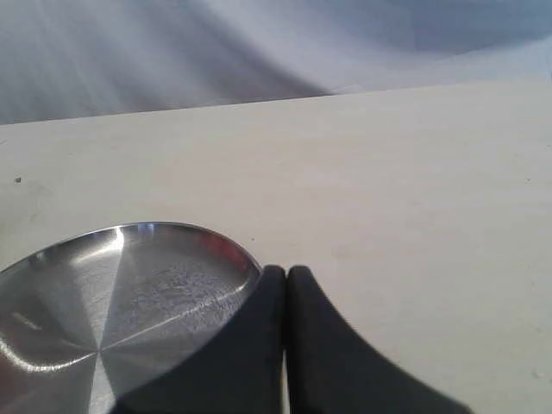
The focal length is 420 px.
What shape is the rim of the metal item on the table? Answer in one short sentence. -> Its rim is round.
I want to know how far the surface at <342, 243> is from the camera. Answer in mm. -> 367 millimetres.
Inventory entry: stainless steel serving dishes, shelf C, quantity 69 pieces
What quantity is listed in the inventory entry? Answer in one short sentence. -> The listed quantity is 69 pieces.
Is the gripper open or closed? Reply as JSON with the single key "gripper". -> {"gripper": "closed"}
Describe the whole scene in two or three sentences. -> A shiny silver metal dish sits on a pale tabletop at the left, partly cut off by the edge of the photo. Dark gripper fingers reach up from the bottom of the view, and most of the table is bare. Behind the table is a blurry grey-blue backdrop.
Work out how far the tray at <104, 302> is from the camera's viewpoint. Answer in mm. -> 324 millimetres.
